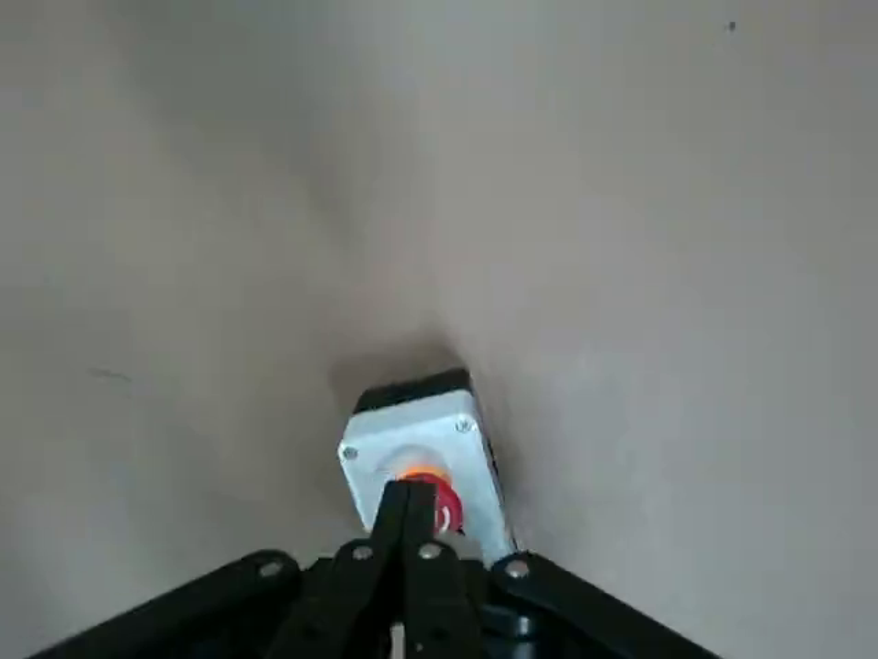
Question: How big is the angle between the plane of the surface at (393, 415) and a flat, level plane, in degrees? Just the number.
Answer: 89

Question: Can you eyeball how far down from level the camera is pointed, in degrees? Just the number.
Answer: 74

